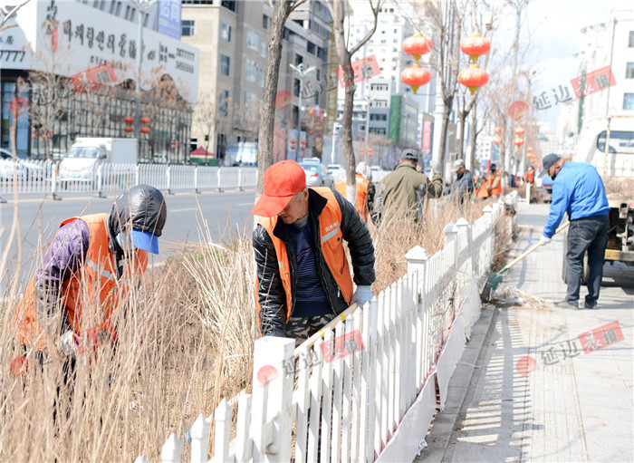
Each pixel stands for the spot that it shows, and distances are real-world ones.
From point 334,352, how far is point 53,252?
4.19 ft

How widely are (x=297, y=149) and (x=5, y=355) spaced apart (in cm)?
7599

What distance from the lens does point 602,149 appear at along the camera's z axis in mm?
13625

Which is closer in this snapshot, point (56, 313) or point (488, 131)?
point (56, 313)

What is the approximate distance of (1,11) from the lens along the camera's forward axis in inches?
123

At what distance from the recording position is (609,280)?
1034cm

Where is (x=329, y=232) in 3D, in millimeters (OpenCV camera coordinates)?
(62, 5, 3486)

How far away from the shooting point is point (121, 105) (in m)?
47.0

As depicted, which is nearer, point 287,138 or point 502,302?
point 502,302

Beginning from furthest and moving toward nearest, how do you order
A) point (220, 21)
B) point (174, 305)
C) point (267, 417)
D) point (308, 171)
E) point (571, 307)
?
1. point (220, 21)
2. point (308, 171)
3. point (571, 307)
4. point (174, 305)
5. point (267, 417)

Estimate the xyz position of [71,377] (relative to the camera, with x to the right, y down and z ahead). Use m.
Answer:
(-0.82, 0.49, 2.30)

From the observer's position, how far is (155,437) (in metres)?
2.20

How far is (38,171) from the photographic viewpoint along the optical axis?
20.2 m

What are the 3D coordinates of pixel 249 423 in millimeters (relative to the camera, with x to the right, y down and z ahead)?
(-192, 545, 1952)

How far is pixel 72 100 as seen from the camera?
41.8 metres

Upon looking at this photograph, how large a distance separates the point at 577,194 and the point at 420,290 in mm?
4455

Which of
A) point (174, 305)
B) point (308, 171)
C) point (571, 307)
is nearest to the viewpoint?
point (174, 305)

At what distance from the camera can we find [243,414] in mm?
1879

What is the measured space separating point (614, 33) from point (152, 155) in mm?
47295

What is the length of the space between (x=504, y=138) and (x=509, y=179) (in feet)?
18.9

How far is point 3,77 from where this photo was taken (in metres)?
36.1

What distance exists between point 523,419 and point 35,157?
38726mm

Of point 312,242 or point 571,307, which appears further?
point 571,307
